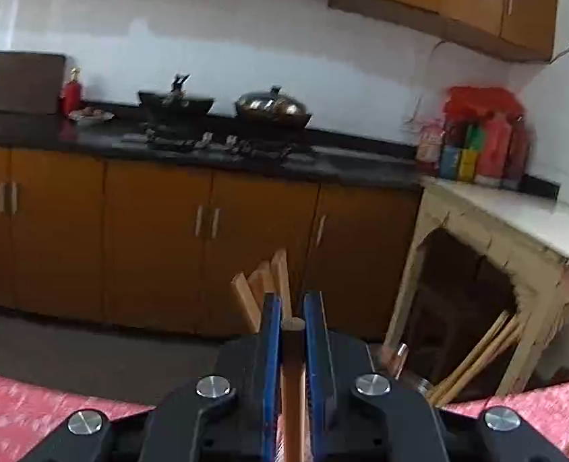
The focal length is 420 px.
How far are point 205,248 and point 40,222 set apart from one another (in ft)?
2.030

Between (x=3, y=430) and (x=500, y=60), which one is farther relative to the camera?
(x=500, y=60)

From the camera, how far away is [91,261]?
139.4 cm

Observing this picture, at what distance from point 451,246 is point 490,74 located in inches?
43.26

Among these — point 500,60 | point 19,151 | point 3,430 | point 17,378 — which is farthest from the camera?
point 500,60

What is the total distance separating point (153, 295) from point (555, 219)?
1.438 meters

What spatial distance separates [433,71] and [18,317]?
2.261 m

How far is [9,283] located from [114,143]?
0.713m

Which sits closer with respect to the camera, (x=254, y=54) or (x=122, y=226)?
(x=122, y=226)

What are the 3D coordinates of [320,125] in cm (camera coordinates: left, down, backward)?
(-17.1, -50.0, -193.0)

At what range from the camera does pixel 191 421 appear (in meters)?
0.071

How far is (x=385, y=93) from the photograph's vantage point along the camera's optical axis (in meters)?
1.936

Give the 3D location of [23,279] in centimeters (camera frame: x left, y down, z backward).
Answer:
(100.1, 20.2, -137.1)

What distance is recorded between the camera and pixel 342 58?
6.054 ft

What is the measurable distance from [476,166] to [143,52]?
5.410ft

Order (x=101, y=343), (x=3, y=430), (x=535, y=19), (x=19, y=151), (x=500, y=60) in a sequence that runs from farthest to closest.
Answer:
(x=500, y=60)
(x=535, y=19)
(x=101, y=343)
(x=19, y=151)
(x=3, y=430)

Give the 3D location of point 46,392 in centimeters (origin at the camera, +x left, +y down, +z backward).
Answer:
(28.9, 20.2, -42.1)

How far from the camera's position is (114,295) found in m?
1.459

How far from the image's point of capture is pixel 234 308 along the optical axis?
156.2cm

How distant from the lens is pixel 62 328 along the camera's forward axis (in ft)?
4.765

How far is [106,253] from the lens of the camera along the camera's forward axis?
4.575ft

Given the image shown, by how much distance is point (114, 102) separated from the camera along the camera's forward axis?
1.723 m
